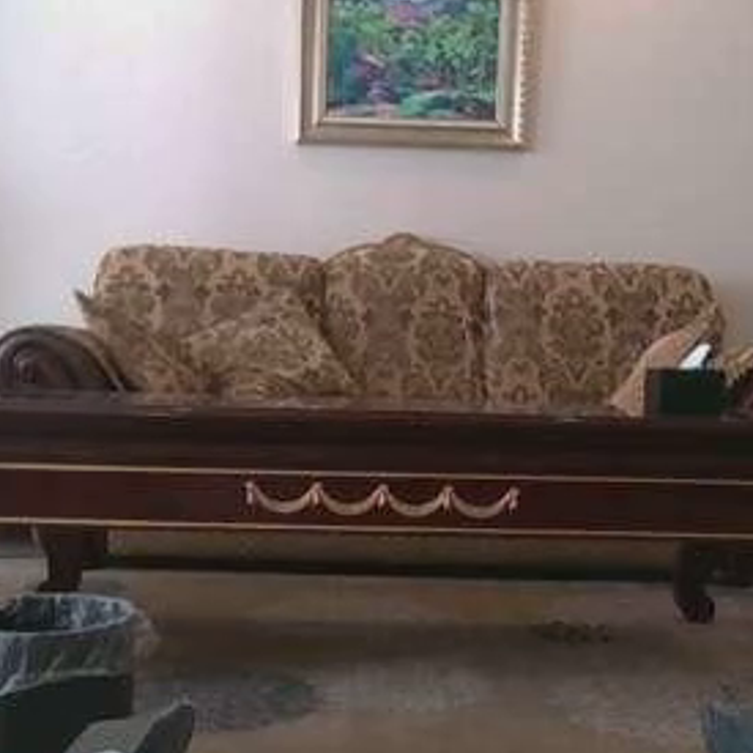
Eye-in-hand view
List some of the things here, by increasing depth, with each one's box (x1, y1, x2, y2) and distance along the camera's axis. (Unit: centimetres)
- black tissue box: [643, 370, 728, 416], 194.4 cm
- patterned cushion: [183, 298, 356, 400], 329.1 cm
- patterned cushion: [90, 244, 323, 348], 347.7 cm
- patterned cushion: [485, 260, 723, 408], 348.7 cm
- patterned cushion: [323, 233, 485, 405], 350.7 cm

